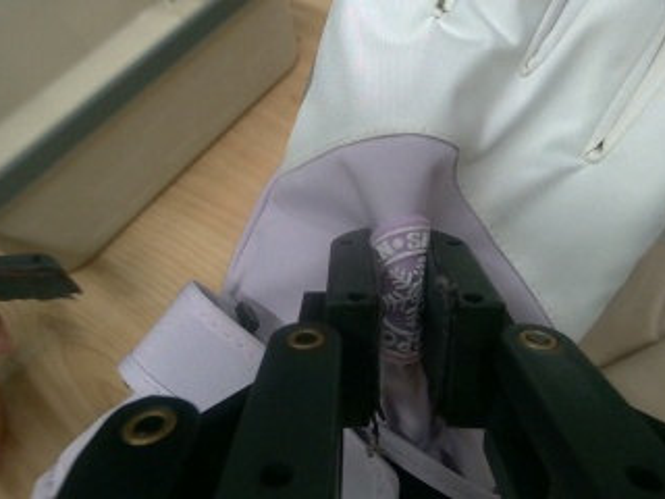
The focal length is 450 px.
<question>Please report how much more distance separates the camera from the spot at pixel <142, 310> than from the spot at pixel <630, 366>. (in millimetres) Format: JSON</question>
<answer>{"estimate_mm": 77}</answer>
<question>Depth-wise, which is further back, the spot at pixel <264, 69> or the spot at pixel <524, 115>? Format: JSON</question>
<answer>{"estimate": "spot at pixel <264, 69>"}</answer>
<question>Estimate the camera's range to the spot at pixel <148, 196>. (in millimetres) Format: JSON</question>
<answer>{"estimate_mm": 302}</answer>
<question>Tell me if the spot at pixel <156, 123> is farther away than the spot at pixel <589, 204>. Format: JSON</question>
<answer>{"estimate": true}</answer>
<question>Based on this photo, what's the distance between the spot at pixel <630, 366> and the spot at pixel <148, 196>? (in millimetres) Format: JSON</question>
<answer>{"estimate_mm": 289}</answer>
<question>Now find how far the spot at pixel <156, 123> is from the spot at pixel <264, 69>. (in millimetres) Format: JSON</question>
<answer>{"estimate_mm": 92}</answer>
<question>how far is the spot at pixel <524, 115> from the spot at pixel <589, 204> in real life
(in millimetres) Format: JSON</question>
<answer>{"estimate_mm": 33}</answer>
